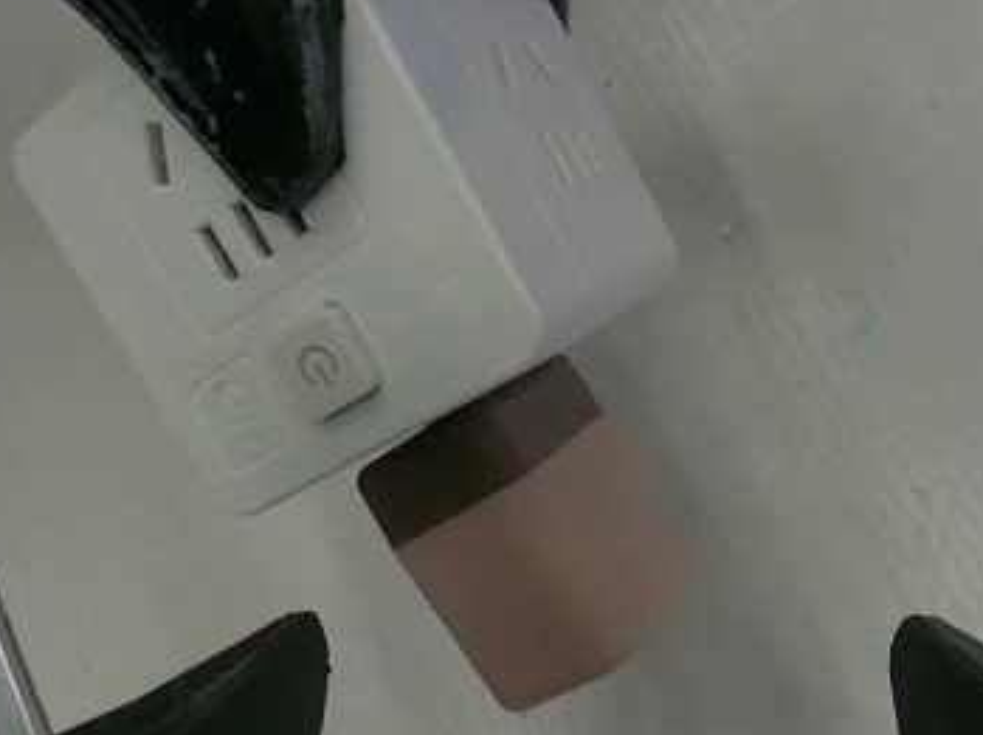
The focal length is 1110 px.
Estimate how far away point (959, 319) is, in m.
0.258
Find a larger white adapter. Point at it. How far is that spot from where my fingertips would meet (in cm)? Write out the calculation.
Where the fingertips would meet: pixel (606, 644), depth ≈ 14.9 cm
Larger white adapter: pixel (491, 226), depth ≈ 12.8 cm
Forward = object depth - fingertip depth = 12.8 - 14.9 = -2.1 cm
Right of the fingertips ≈ -1.3 cm
Down from the fingertips ≈ -5.1 cm
Distance = √(forward² + right² + down²) = √((-2.1)² + (-1.3)² + (-5.1)²) = 5.7 cm
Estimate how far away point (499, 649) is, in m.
0.161
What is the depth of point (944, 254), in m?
0.260
